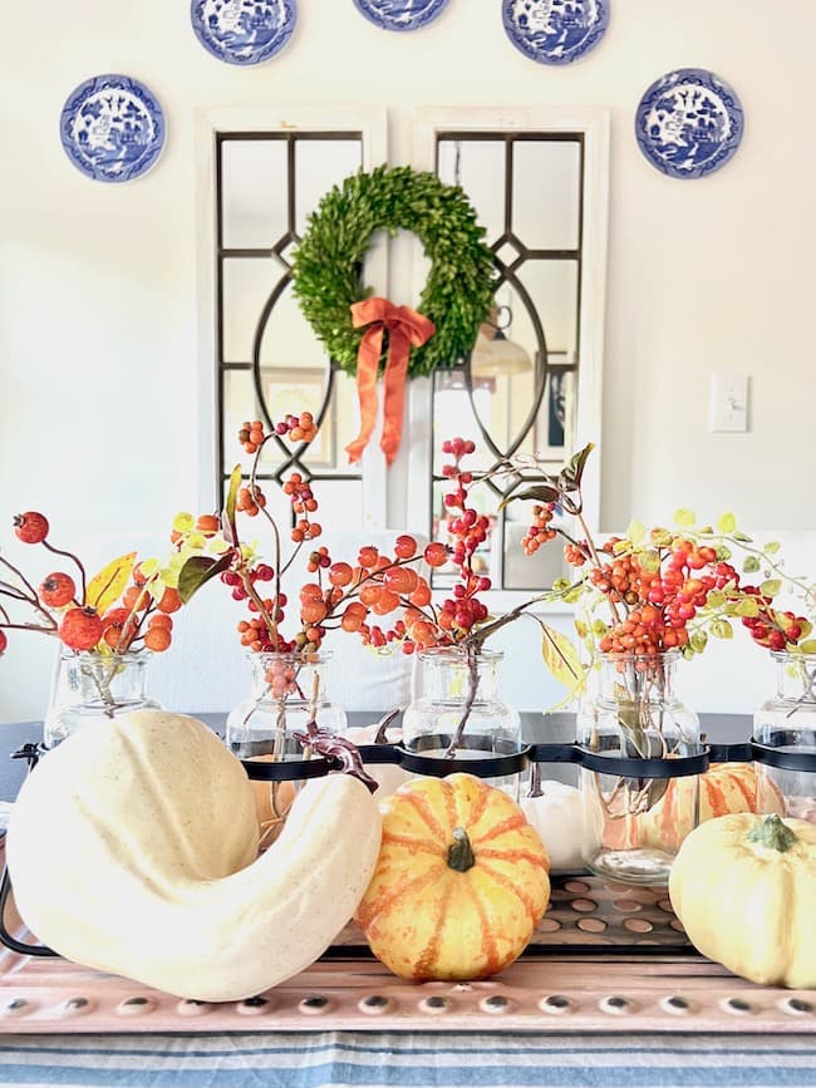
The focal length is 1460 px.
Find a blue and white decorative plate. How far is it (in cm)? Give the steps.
Position in the image: (689, 123)
Endpoints: (663, 172), (716, 75)
Size in pixels = sqrt((716 - 663)^2 + (172 - 75)^2) = 111 px
Physical size ≈ 22.1 cm
Distance = focal length * physical size / size in pixels = 1460 * 22.1 / 111 = 290.7 cm
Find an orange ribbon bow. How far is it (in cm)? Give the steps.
Position in the image: (394, 368)
Endpoints: (358, 459), (392, 303)
Size in pixels = sqrt((392 - 358)^2 + (459 - 303)^2) = 160 px
Physical size ≈ 31.8 cm
Distance = focal length * physical size / size in pixels = 1460 * 31.8 / 160 = 290.2 cm
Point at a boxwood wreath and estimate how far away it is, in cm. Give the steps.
Position in the image: (350, 244)
Endpoints: (303, 239), (493, 289)
Size in pixels = sqrt((493 - 303)^2 + (289 - 239)^2) = 196 px
Physical size ≈ 38.9 cm
Distance = focal length * physical size / size in pixels = 1460 * 38.9 / 196 = 289.8 cm
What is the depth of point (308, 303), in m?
2.88
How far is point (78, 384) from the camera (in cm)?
302.6
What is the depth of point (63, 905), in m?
1.16
